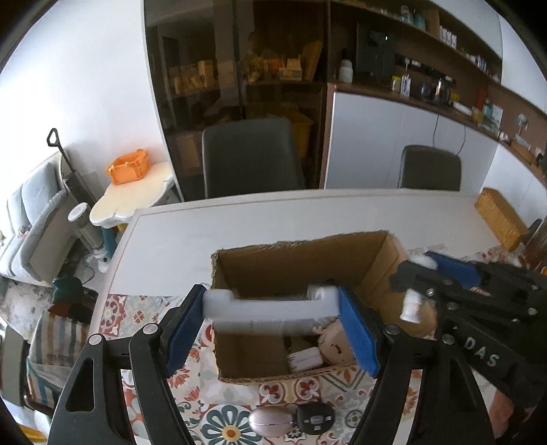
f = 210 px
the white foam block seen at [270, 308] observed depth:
4.3 inches.
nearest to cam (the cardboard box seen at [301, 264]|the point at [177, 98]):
The cardboard box seen at [301, 264].
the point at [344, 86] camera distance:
28.4 inches.
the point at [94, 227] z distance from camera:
41.5 inches.
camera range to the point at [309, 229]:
18.7 inches.
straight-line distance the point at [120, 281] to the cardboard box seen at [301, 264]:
15.8 inches.
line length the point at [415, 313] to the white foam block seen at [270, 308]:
4.0 inches.
